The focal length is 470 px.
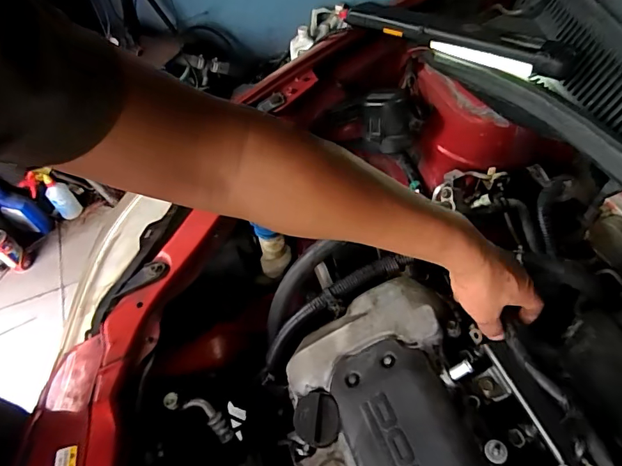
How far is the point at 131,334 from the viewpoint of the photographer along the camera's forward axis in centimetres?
57.8

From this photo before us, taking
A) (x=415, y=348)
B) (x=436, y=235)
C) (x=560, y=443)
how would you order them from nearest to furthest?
1. (x=436, y=235)
2. (x=560, y=443)
3. (x=415, y=348)

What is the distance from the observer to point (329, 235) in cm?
38.0

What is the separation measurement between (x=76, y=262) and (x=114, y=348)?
4.055 ft

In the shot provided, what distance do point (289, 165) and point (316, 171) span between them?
0.83 inches

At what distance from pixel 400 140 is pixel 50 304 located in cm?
136.6

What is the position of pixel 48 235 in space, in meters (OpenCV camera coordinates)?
(-0.928, 0.008, 1.676)

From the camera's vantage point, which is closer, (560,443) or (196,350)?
(560,443)

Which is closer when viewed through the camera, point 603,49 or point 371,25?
point 603,49

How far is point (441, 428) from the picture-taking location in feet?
1.55

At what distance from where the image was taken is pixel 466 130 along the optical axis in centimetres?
65.4

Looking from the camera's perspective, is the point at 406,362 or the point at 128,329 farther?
the point at 128,329

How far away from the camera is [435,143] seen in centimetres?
69.5

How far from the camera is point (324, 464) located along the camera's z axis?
59.2cm

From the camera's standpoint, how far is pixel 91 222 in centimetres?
171.3

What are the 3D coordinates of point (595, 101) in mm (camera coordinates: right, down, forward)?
(315, -145, 504)

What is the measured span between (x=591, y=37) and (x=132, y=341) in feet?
2.08

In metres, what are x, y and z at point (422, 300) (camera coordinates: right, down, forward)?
(0.134, 0.081, 0.561)

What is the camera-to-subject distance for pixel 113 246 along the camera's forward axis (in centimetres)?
67.5

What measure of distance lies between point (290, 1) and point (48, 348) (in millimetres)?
1510

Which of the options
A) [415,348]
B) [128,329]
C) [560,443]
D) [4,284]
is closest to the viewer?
[560,443]

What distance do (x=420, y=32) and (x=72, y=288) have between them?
1.43m

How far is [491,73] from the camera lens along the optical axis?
1.785ft
